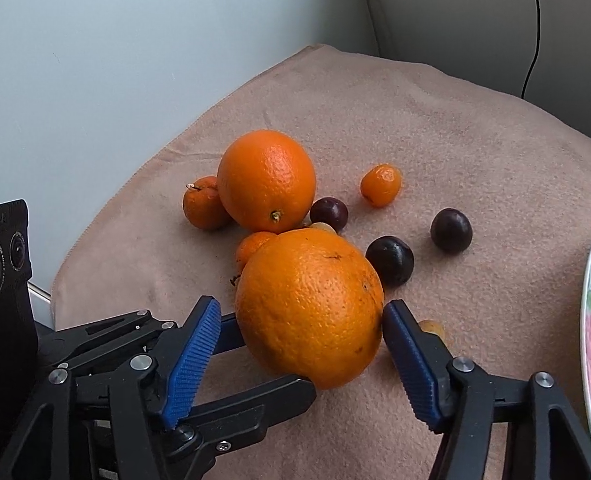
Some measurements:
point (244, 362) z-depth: 0.162 m
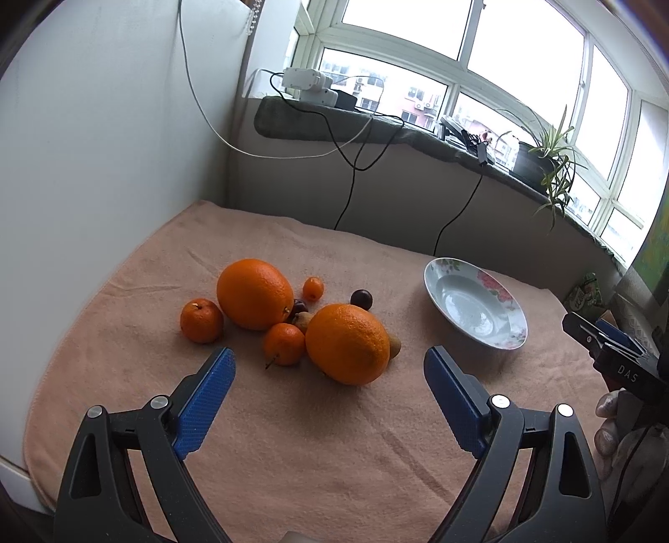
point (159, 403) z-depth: 0.064 m
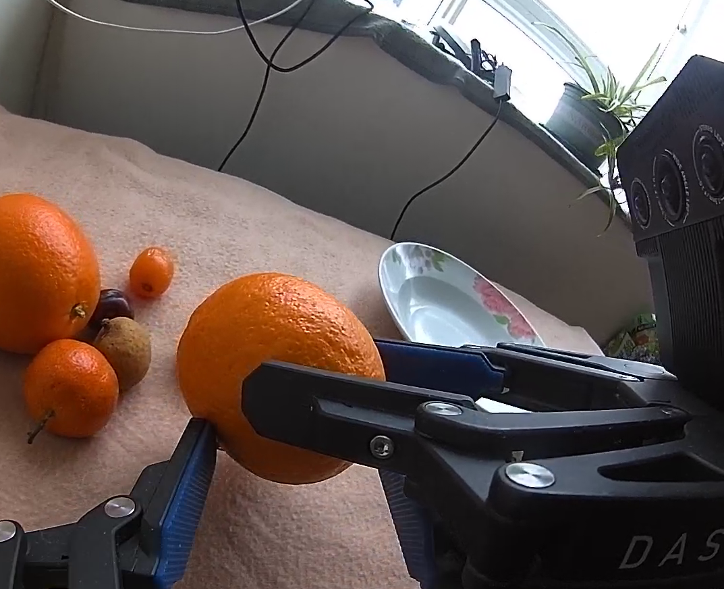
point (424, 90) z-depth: 0.452 m
